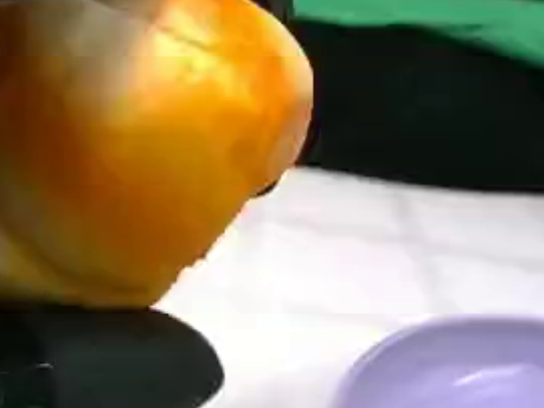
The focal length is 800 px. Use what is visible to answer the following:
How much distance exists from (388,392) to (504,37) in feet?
1.092

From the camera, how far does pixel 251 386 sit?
28.6cm

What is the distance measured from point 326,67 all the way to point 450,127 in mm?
90

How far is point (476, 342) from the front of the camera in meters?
0.295

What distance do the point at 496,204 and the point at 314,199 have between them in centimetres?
12.5

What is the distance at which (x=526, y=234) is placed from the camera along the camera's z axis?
0.473 metres

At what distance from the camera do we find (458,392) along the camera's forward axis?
283 mm

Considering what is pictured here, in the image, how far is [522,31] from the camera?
53.8cm

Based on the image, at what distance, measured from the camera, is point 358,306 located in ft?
1.169

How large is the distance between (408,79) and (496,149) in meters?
0.073

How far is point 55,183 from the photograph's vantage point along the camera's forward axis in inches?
3.50

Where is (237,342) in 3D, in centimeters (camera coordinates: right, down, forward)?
(-1.4, 5.3, 31.0)

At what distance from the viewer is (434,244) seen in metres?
0.435

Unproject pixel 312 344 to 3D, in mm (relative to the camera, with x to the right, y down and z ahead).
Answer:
(15, 54, 321)

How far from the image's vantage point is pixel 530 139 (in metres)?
0.539

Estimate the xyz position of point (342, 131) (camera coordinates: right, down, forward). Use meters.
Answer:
(0.045, -0.049, 0.531)
